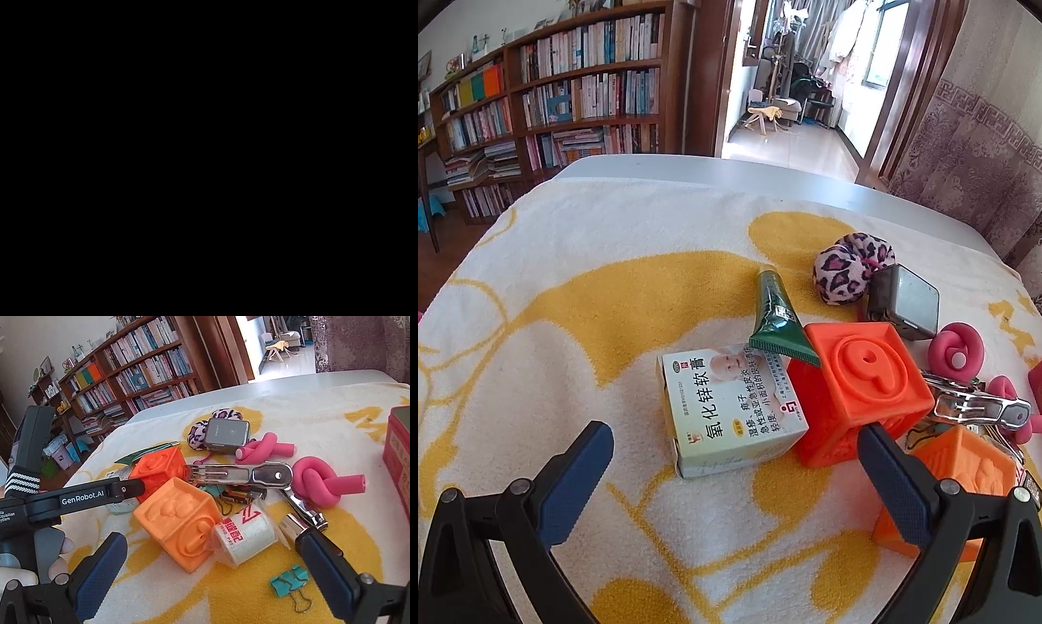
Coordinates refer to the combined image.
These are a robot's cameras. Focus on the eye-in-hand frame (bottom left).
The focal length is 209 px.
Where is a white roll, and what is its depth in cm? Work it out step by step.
Position in the image: (246, 537)
Opposite edges: (214, 552), (270, 518)
Span in pixels = √((270 − 214)² + (552 − 518)²) = 66 px
True span ≈ 4.8 cm
Depth = focal length × true span / span in pixels = 209 × 4.8 / 66 = 15.2 cm
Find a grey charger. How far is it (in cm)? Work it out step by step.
Position in the image: (225, 433)
Opposite edges: (205, 434), (249, 438)
Span in pixels = √((249 − 205)² + (438 − 434)²) = 44 px
True span ≈ 5.7 cm
Depth = focal length × true span / span in pixels = 209 × 5.7 / 44 = 27.1 cm
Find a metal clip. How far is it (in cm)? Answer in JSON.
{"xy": [251, 474], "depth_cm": 18.1}
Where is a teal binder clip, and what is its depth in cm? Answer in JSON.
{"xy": [289, 583], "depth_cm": 12.6}
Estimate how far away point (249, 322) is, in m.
2.410
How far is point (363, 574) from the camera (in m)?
0.061
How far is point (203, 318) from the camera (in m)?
1.089
